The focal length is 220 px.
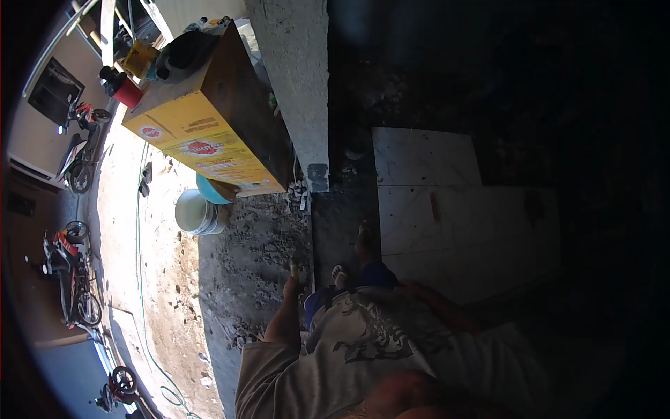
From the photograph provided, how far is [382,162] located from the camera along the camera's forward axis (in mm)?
1598

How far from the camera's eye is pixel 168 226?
5.664 ft

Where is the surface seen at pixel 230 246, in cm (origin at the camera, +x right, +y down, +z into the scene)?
(-79.4, 32.9, 153.7)

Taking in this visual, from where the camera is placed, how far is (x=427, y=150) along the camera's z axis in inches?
62.48

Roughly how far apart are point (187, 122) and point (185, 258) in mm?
1657

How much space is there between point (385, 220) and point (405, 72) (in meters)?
1.390

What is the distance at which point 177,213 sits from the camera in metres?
1.222

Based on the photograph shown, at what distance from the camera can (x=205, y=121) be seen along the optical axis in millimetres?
589

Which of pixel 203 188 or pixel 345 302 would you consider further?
pixel 203 188

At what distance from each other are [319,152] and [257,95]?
56.1 centimetres

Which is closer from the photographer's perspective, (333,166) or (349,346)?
(349,346)

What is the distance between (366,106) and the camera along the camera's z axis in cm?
162.1

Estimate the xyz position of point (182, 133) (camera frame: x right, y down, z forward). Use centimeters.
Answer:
(-54.8, -26.1, 61.6)

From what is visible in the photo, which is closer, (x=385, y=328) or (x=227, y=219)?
(x=385, y=328)

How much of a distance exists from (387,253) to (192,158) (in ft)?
4.497

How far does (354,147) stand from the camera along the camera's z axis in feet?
5.243

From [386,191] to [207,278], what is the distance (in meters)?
1.641

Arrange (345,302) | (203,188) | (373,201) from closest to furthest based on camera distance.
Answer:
(345,302)
(203,188)
(373,201)

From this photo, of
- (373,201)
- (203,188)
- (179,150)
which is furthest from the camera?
(373,201)

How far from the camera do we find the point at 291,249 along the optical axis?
1493 mm

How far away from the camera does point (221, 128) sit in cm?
64.2

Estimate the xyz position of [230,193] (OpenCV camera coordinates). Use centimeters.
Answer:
(-75.5, -8.6, 147.7)

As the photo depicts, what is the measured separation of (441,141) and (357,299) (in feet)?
5.300
